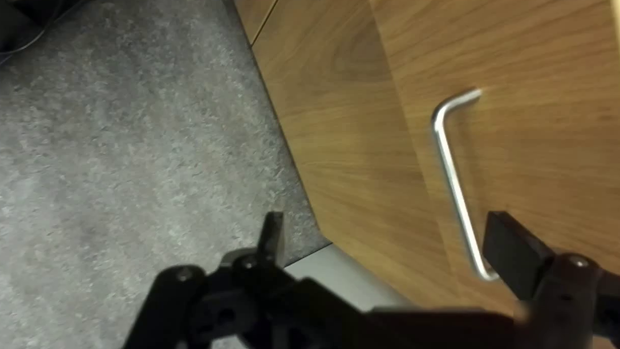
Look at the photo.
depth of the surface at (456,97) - 20 cm
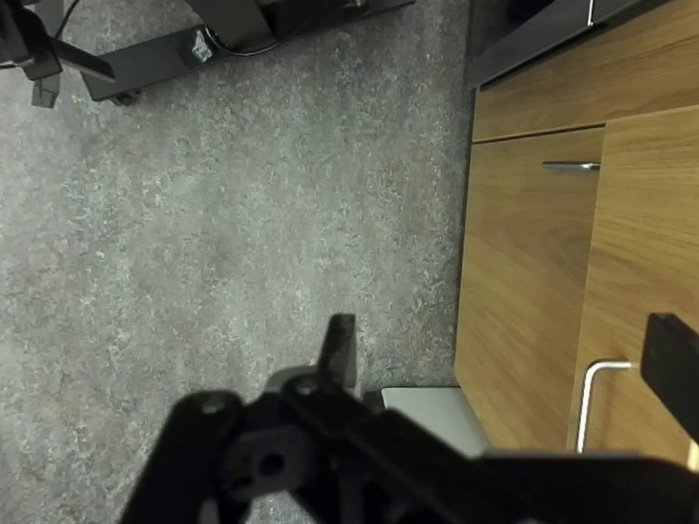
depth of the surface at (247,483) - 12 cm
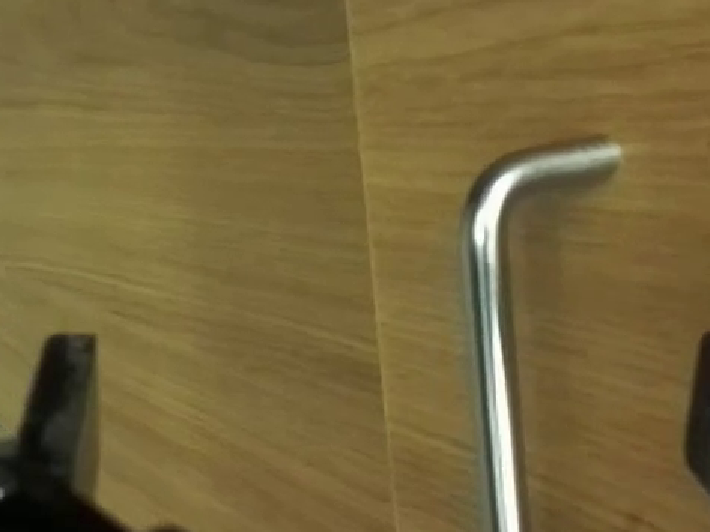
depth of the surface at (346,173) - 32 cm
